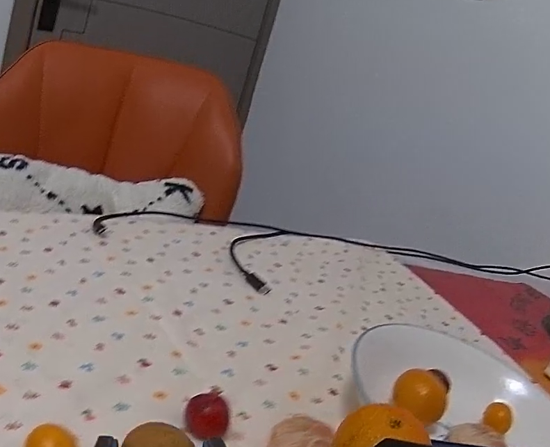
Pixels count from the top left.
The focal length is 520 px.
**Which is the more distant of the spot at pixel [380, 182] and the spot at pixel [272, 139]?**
the spot at pixel [272, 139]

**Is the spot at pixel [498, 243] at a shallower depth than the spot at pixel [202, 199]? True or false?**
false

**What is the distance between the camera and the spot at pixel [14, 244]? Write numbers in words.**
thirty-nine centimetres

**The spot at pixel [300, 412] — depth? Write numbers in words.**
thirty centimetres

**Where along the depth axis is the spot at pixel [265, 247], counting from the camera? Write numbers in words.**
fifty-seven centimetres

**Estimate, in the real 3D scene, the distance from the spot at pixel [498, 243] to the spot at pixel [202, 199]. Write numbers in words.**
sixty-six centimetres

